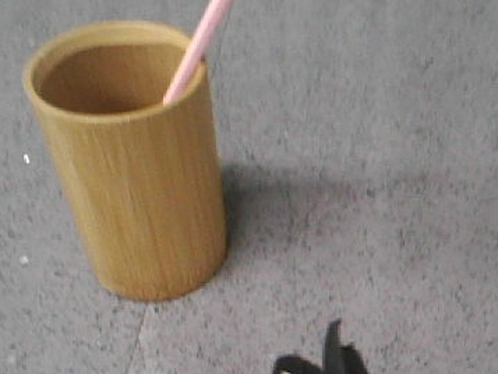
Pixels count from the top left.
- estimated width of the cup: 75 mm
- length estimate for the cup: 146 mm
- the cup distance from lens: 305 mm
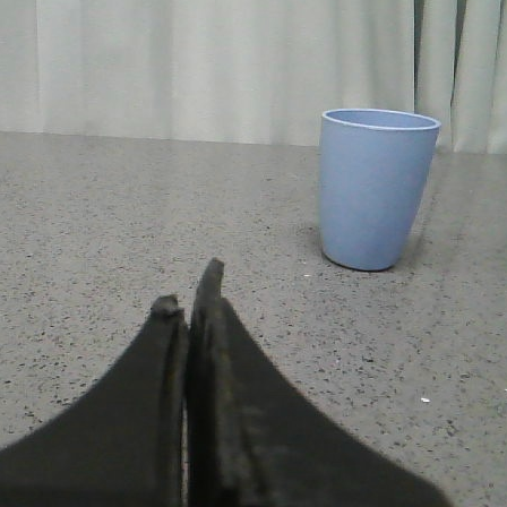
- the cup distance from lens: 357 mm
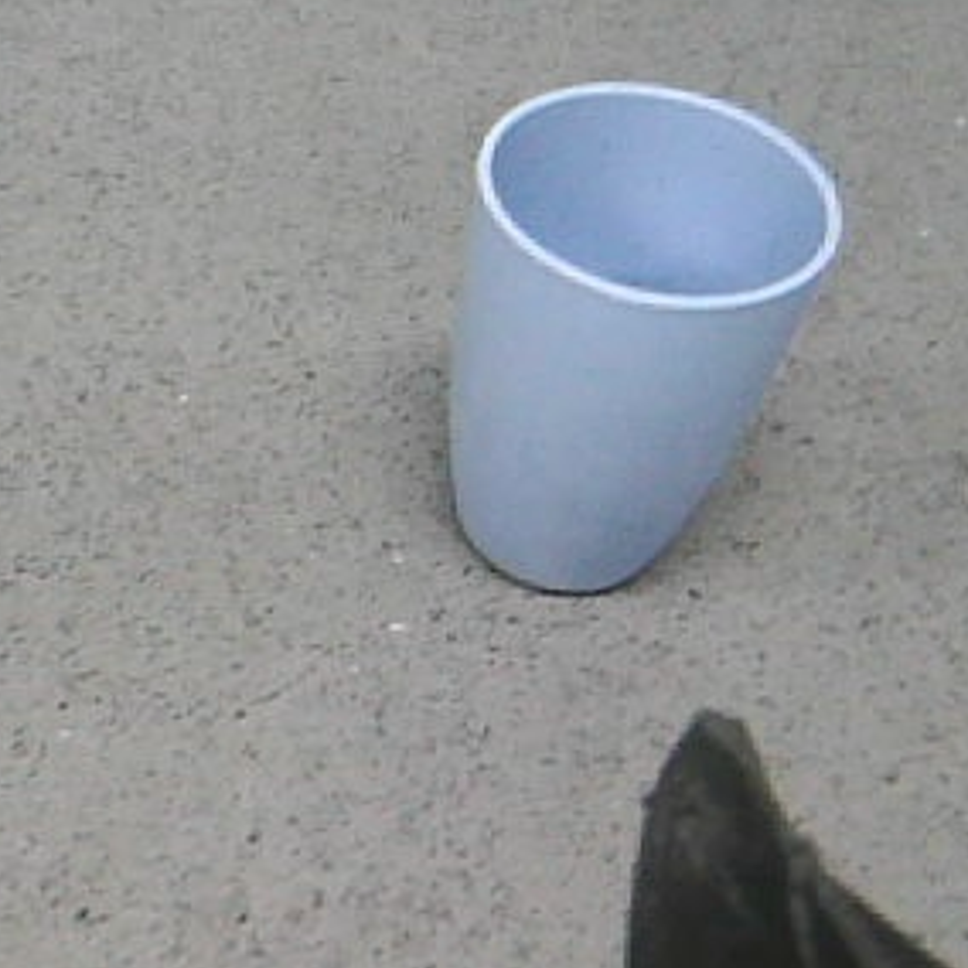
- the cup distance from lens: 405 mm
